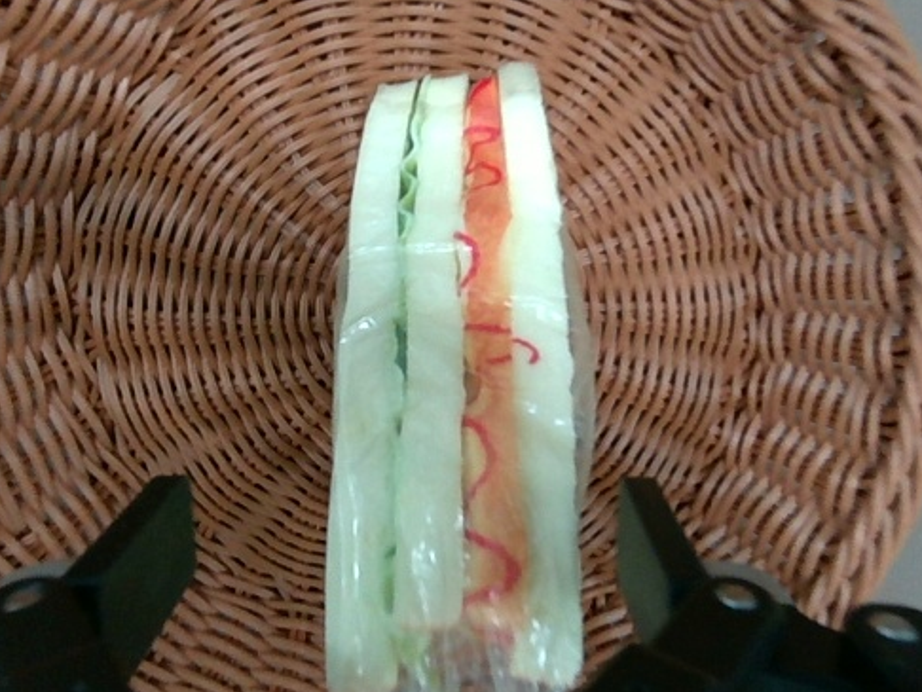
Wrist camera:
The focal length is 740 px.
**How far must the arm move sideways so the gripper is aligned with the woven basket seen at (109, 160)?
a. left 98mm
b. right 98mm**
a

**How far past the fingertips, in the pointing direction, is the woven basket?
a. 39mm
b. 77mm**
b

